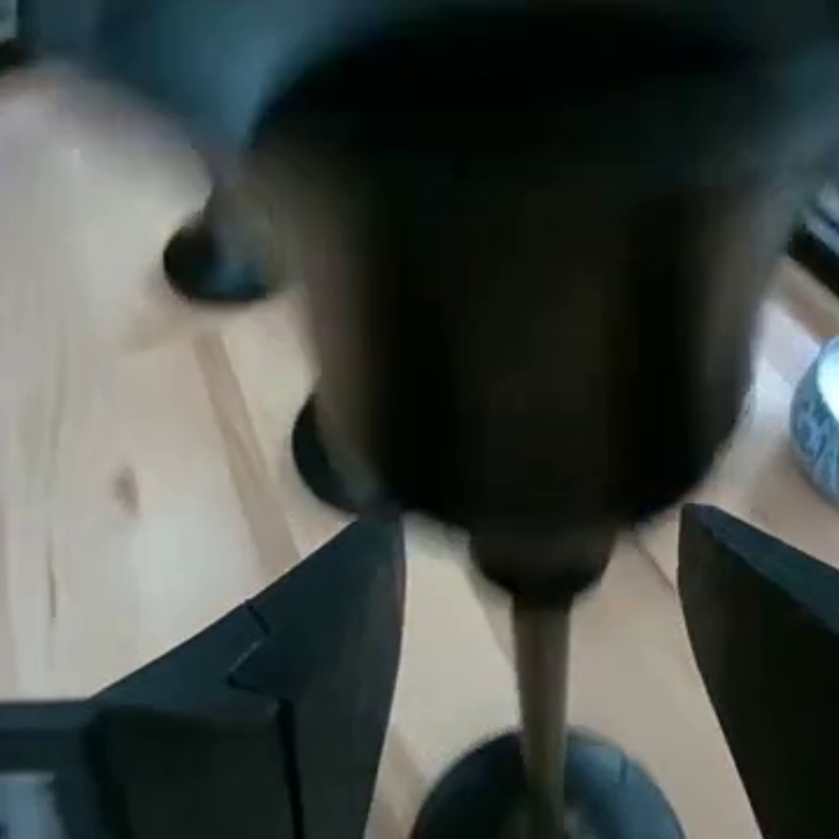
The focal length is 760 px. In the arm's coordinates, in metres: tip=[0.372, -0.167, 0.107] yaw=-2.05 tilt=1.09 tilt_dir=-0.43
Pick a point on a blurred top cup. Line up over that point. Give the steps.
Blurred top cup: pixel (525, 257)
Where the gripper would land: (570, 784)
Error right in the image ≈ -0.001 m
Error up in the image ≈ -0.011 m, after correcting for the viewing angle (in raw pixels, the point is above the landing spot)
Image right, in the arm's axes = (cos(yaw), sin(yaw)) = (cos(-2.05), sin(-2.05)) = (-0.461, -0.887)
Image up, in the arm's axes = (-sin(yaw), cos(yaw)) = (0.887, -0.461)
Move = error right × image right + error up × image up = -0.001 × (-0.461, -0.887) + (-0.011) × (0.887, -0.461) = (-0.009, 0.006) m
Target = tip + move = (0.372, -0.167) + (-0.009, 0.006) = (0.363, -0.161) m
Length of the move = √((-0.009)² + 0.006²) = 0.011 m
Lined up before moving (within 0.02 m)? 0.011 < 0.02, so yes
